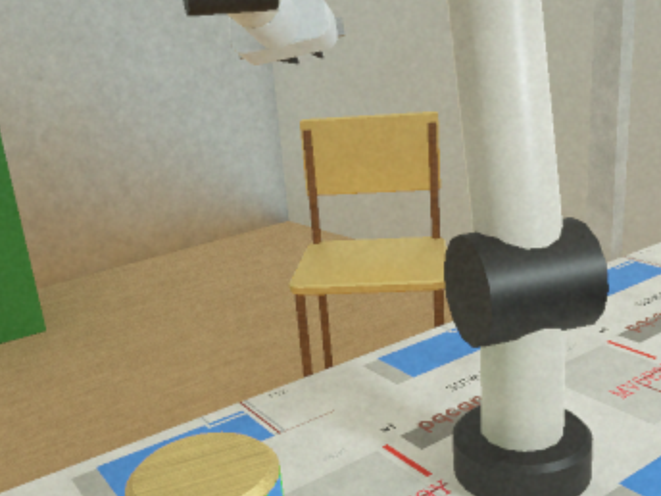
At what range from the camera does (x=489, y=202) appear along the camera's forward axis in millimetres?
449

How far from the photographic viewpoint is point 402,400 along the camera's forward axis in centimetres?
62.6

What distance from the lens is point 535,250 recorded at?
442 millimetres

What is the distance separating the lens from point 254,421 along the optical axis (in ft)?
2.016

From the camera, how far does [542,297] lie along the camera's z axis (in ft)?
1.434

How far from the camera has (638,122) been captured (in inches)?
102.12

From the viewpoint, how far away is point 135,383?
2.592 m

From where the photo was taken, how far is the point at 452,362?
687 millimetres
